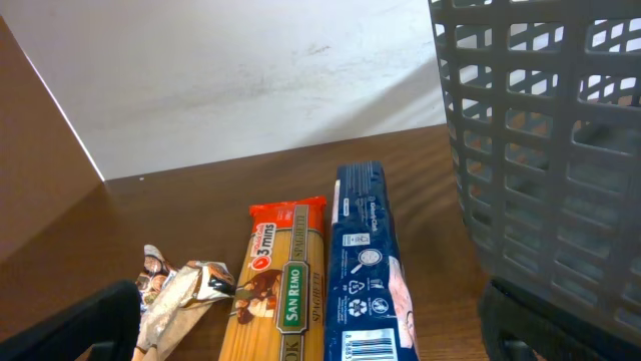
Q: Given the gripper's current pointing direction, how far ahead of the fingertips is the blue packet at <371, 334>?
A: About 6.1 cm
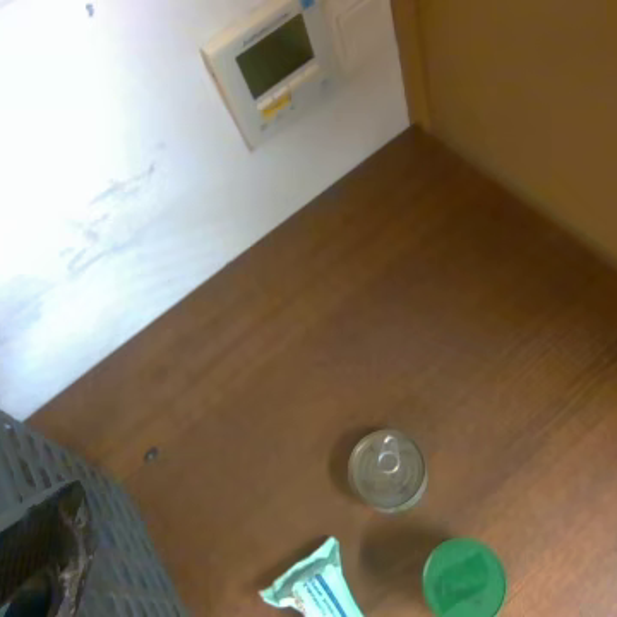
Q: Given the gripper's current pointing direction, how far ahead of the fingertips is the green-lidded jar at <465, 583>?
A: About 23.2 cm
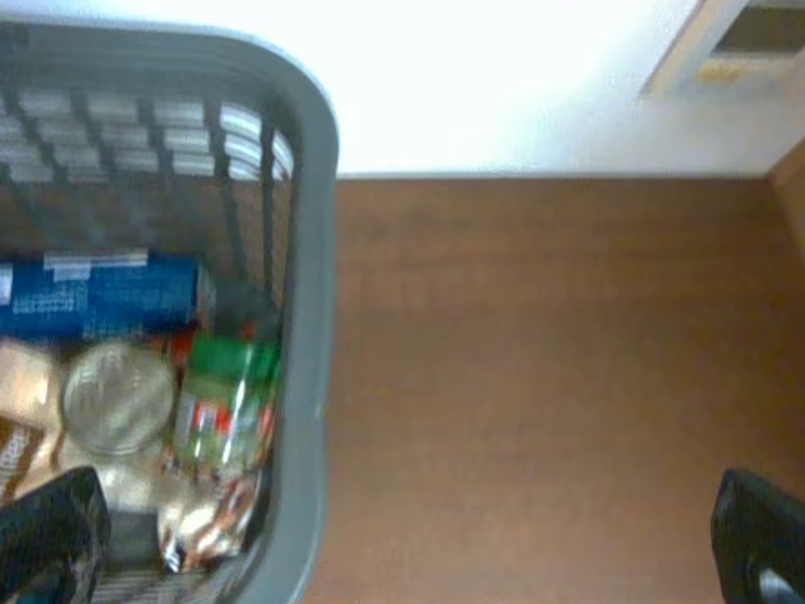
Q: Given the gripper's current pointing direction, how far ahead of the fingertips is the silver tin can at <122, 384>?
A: About 26.5 cm
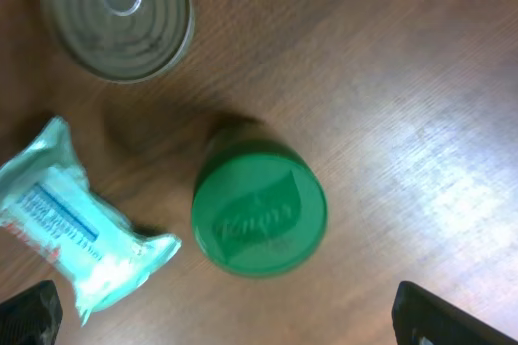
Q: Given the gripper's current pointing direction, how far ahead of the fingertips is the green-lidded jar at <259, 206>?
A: About 6.2 cm
